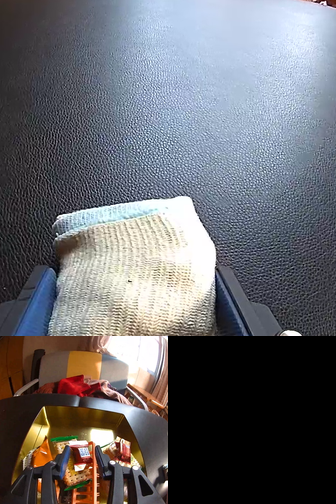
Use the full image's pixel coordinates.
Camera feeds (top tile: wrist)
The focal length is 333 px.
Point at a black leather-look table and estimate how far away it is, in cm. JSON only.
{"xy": [186, 89], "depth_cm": 24.3}
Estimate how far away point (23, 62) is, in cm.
27.2
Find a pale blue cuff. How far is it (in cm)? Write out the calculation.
Position in the image: (101, 217)
Edges: (52, 226), (192, 201)
Size in the image = √((192 − 52)² + (226 − 201)²) = 142 px
True size ≈ 6.0 cm
Distance = focal length × true size ÷ size in the image = 333 × 6.0 ÷ 142 = 14.1 cm
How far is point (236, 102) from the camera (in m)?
0.234
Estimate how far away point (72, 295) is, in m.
0.106
